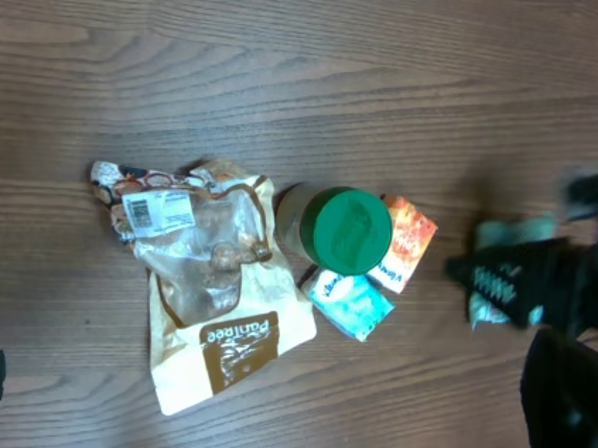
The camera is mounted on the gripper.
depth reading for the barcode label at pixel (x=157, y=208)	35 centimetres
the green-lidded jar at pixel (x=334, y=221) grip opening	6 centimetres
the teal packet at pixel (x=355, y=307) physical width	5 centimetres
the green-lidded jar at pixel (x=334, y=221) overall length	10 centimetres
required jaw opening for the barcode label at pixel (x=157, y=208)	5 centimetres
